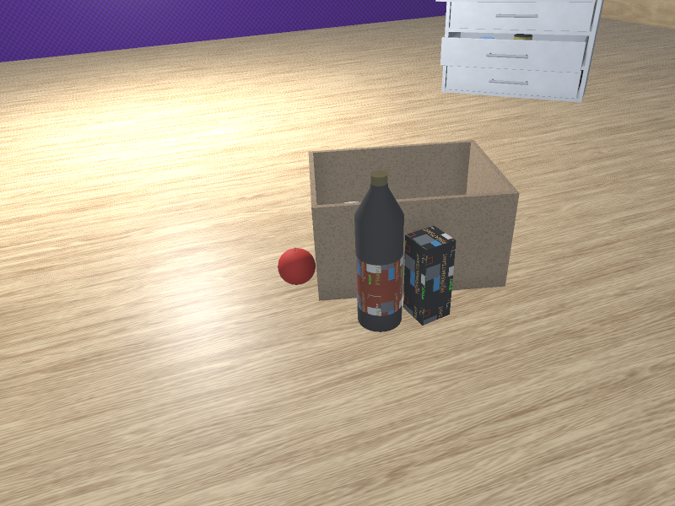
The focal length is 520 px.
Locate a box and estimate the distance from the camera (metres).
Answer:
(429, 274), 0.954 metres

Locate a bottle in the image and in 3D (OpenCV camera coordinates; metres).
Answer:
[379, 256], at (0.074, 0.007, 0.913)

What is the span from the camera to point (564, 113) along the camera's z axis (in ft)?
6.811

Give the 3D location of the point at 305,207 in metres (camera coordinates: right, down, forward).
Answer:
(-0.090, -0.131, 1.476)

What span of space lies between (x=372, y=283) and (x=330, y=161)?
1.353ft

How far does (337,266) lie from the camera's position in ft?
3.460

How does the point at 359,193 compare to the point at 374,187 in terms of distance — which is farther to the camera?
the point at 359,193

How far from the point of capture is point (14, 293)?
117.6 cm

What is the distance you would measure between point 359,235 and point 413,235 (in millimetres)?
115

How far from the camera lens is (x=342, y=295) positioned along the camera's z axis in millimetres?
1095

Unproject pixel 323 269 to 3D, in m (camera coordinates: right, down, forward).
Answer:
(-0.028, 0.034, 1.057)

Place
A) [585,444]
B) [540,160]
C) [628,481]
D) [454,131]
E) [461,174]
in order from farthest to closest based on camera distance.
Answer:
[454,131] > [540,160] > [461,174] > [585,444] > [628,481]

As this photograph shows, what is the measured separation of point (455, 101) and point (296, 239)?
1308 millimetres

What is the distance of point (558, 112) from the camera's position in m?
2.088

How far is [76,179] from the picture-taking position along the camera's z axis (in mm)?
1731

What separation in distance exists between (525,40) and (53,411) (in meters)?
2.025

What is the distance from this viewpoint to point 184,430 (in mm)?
825

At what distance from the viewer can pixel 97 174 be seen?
176.0 centimetres

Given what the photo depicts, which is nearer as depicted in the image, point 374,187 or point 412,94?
point 374,187
